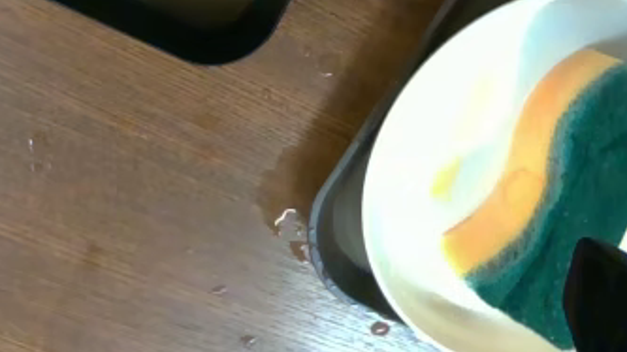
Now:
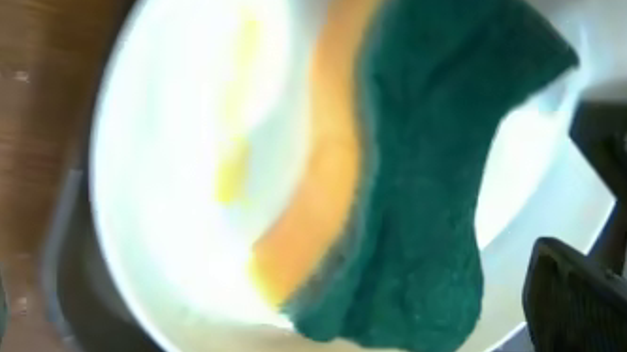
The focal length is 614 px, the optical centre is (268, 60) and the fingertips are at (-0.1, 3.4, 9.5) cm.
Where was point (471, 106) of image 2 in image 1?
out of view
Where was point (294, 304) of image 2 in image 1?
[475, 275]
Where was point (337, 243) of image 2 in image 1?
[515, 242]
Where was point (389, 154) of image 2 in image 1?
[567, 190]
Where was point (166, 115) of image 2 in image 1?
[420, 126]
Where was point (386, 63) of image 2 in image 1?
[580, 128]
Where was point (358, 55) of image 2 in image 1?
[561, 118]
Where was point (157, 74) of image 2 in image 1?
[426, 98]
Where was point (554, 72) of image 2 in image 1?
out of view
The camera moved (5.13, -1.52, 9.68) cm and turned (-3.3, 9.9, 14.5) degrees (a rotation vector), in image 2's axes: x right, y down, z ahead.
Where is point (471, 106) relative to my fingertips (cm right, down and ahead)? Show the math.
Match in image 1: out of view, so can't triangulate
Depth by eye ≈ 17.6 cm
Right of the camera = (x - centre x) * depth / focal length = (471 - 268) * 17.6 / 614 = 5.8 cm
Down from the camera = (y - centre y) * depth / focal length = (106 - 60) * 17.6 / 614 = 1.3 cm
From the fingertips = (right, down, depth) - fingertips = (5.8, 1.3, 17.6) - (-0.1, 3.4, 9.5) = (5.9, -2.1, 8.1) cm
Would the fingertips close on that exact spot? no
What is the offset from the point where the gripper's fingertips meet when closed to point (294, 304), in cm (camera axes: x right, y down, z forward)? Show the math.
Match in image 1: (475, 275)
Lens distortion: small
With the camera's turn undone = (475, 275) rotated by (3.3, -9.9, -14.5) degrees = (400, 186)
Disparity in y = 186 - 304 = -118 px
Pixels from centre = 186 - 60 = 126 px
Depth = (focal length * move down - pixels from centre * move ahead) / disparity = (614 * (-1.52) - 126 * 9.68) / (-118) = (-933.28 - 1219.68) / (-118) = -2152.96 / (-118) = 18.2 cm
Right of the camera = (x - centre x) * depth / focal length = (294 - 268) * 18.2 / 614 = 0.8 cm
Down from the camera = (y - centre y) * depth / focal length = (304 - 60) * 18.2 / 614 = 7.2 cm
From the fingertips = (right, down, depth) - fingertips = (0.8, 7.2, 18.2) - (-0.1, 3.4, 9.5) = (0.9, 3.8, 8.7) cm
Would the fingertips close on that exact spot? no
